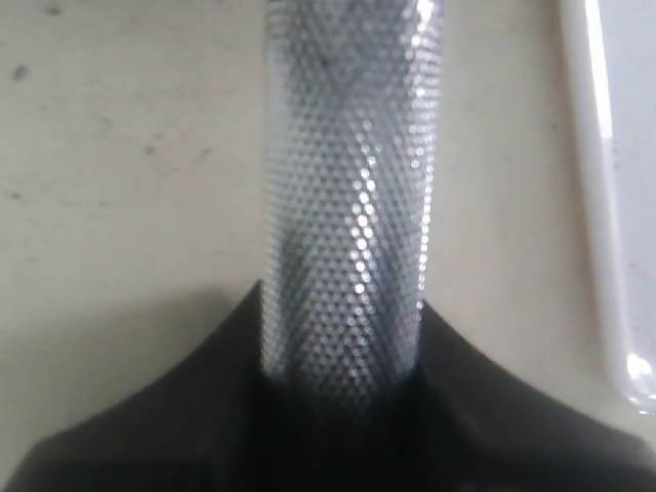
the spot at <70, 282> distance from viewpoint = 102 millimetres
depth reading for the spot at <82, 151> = 99 millimetres
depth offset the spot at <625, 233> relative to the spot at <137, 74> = 61 millimetres
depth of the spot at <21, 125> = 95 millimetres
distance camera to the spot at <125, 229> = 105 millimetres
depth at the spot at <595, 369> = 167 millimetres
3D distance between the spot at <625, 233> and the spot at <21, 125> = 166 millimetres
